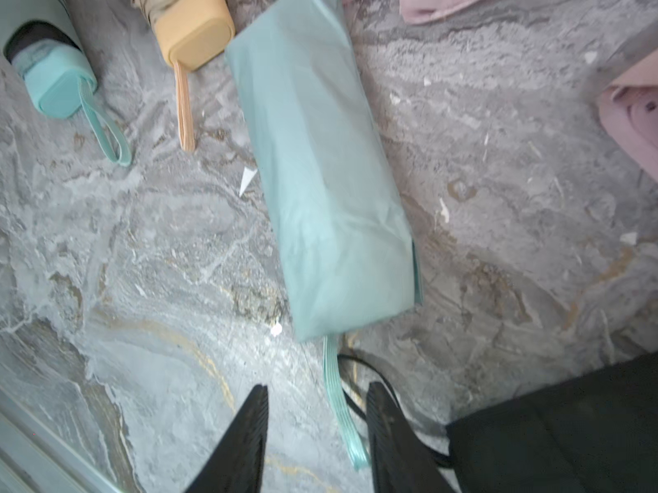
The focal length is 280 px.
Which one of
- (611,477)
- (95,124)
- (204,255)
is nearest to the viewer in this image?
(611,477)

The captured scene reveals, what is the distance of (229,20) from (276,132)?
4.20 inches

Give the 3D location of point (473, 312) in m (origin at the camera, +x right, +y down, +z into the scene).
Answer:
(0.077, 0.033, 0.150)

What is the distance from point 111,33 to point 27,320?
0.800ft

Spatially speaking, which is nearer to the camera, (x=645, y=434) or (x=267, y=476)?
(x=645, y=434)

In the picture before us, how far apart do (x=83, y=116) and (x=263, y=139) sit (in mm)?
207

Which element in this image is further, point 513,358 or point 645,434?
point 513,358

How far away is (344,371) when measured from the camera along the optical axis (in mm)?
164

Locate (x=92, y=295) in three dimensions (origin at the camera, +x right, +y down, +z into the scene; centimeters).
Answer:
(-18.8, 3.6, 21.5)

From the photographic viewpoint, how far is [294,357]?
17.1 cm

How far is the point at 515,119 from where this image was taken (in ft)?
0.50

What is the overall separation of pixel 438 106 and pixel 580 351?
0.14 meters

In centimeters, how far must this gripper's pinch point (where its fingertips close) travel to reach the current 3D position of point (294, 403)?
8.6

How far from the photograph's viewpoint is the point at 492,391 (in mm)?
145

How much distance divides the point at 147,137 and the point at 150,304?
0.12m

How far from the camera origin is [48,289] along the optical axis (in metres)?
0.23

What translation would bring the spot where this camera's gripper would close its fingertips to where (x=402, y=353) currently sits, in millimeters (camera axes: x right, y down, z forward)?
(43, 7, 61)

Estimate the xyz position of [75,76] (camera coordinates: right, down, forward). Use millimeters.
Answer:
(-203, -128, 214)

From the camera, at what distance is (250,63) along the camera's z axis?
15.4cm

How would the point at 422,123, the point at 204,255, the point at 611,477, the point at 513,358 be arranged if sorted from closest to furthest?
the point at 611,477, the point at 513,358, the point at 422,123, the point at 204,255

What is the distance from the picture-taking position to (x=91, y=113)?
217 mm

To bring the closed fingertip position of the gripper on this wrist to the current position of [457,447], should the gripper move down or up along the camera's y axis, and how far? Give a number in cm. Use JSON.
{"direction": "down", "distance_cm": 3.5}

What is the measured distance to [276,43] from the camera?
14.6cm

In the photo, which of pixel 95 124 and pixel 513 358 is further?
pixel 95 124

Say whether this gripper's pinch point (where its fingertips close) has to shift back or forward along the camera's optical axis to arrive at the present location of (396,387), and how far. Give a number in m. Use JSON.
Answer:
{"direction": "forward", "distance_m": 0.060}

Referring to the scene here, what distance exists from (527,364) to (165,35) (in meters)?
0.28

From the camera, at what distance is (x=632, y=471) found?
99mm
